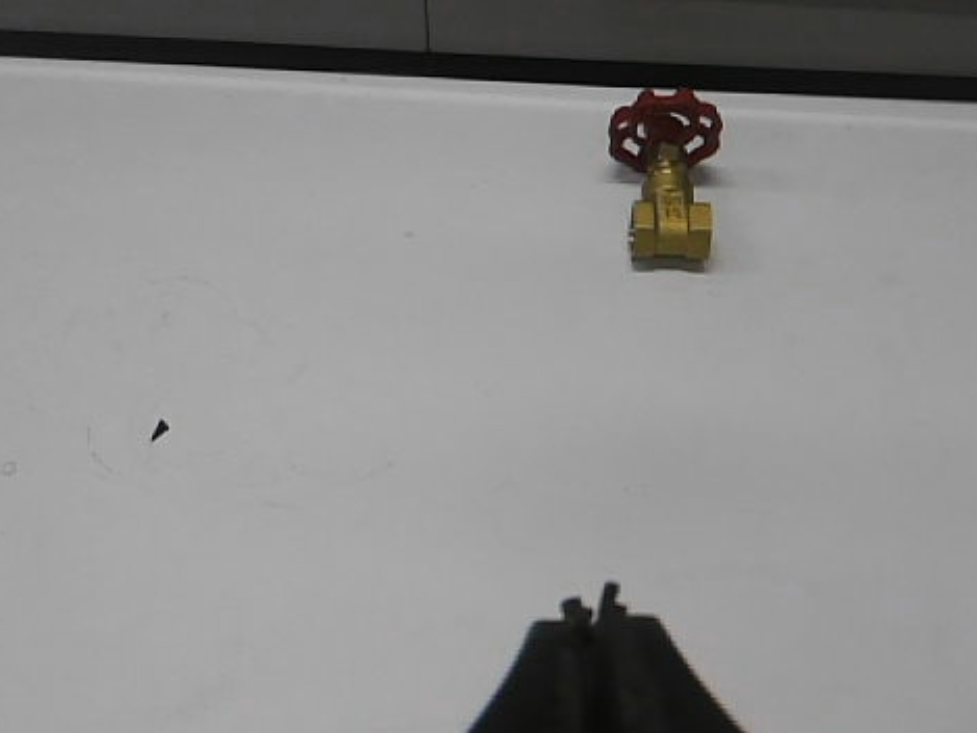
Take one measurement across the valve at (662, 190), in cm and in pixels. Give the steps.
Actual span ≈ 7.1 cm
Endpoints: (660, 256), (666, 95)
Apparent span = sqrt((666 - 660)^2 + (256 - 95)^2) = 161 px
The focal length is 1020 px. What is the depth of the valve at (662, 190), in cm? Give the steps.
Distance from the camera = focal length * actual span / apparent span = 1020 * 7.1 / 161 = 45.0 cm
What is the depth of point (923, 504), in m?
0.38
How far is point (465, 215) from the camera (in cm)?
46.1
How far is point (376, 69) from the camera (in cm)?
52.3
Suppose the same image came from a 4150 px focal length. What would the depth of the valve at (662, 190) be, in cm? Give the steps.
Distance from the camera = focal length * actual span / apparent span = 4150 * 7.1 / 161 = 183.0 cm
